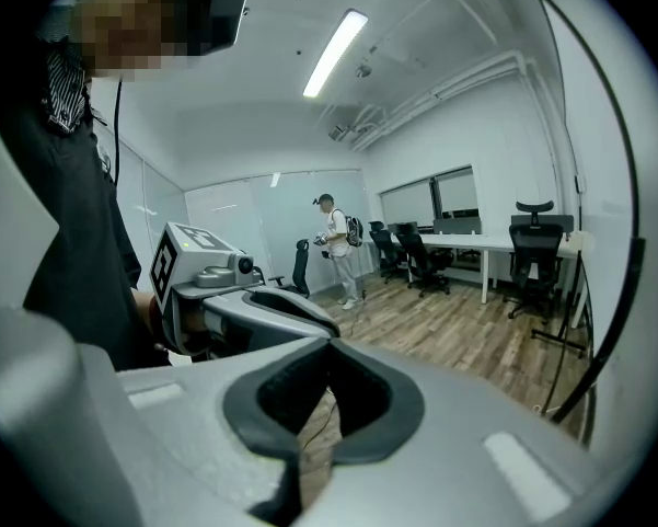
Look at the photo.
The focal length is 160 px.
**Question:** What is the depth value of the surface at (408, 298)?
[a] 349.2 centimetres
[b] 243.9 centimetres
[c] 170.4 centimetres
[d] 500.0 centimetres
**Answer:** b

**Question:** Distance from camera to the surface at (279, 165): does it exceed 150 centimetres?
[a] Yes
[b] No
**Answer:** a

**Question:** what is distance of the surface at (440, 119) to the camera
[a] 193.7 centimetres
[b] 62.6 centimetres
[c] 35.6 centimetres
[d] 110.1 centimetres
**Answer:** a

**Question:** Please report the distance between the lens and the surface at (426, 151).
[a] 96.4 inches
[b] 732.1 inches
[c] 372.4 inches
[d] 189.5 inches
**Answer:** a

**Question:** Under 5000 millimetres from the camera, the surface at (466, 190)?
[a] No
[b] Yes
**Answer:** b

